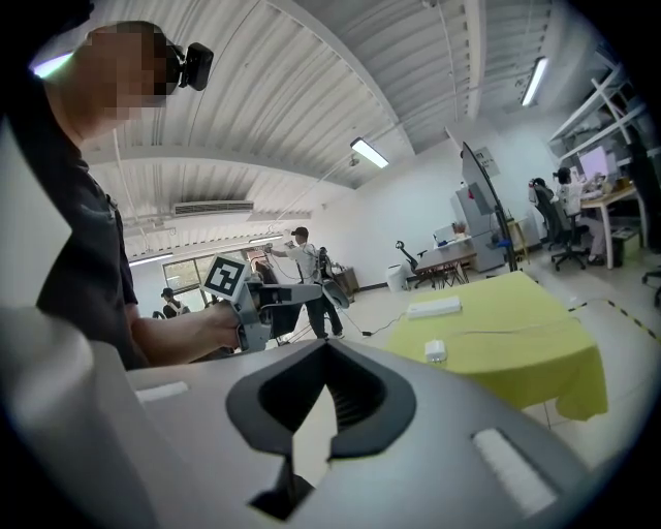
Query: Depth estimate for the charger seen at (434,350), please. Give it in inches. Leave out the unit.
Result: 13.6
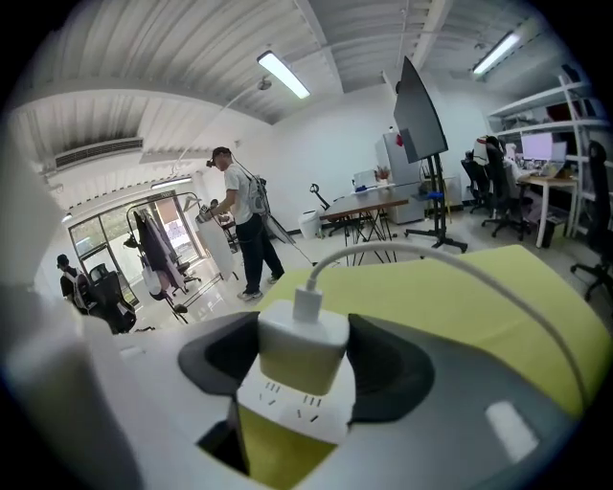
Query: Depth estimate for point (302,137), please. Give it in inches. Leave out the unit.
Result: 106.6
